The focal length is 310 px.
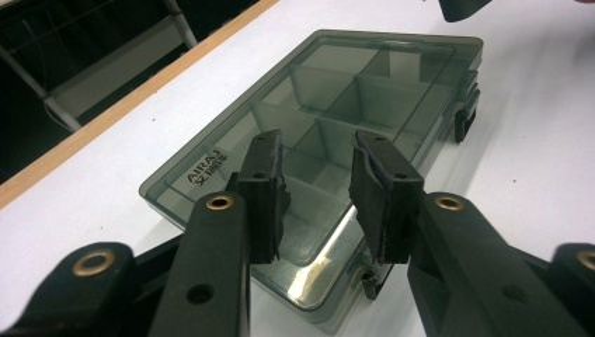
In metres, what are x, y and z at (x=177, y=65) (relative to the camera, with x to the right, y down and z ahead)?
(-0.188, -0.162, 0.476)

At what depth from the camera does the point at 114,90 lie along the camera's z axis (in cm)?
158.7

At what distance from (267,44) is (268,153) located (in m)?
0.334

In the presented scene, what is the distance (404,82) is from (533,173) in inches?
3.57

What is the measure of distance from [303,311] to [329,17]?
15.10 inches

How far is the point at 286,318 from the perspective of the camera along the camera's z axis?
0.510 feet

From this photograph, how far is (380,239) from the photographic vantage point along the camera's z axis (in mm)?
87

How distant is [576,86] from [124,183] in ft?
1.176

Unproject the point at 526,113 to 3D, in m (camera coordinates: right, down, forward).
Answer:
(0.155, -0.038, 0.205)

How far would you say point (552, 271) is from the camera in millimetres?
62

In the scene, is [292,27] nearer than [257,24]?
Yes

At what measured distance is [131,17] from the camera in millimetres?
1625

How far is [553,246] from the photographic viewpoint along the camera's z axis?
0.145 m

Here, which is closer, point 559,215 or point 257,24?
point 559,215

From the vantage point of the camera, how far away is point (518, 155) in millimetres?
184

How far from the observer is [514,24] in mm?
280
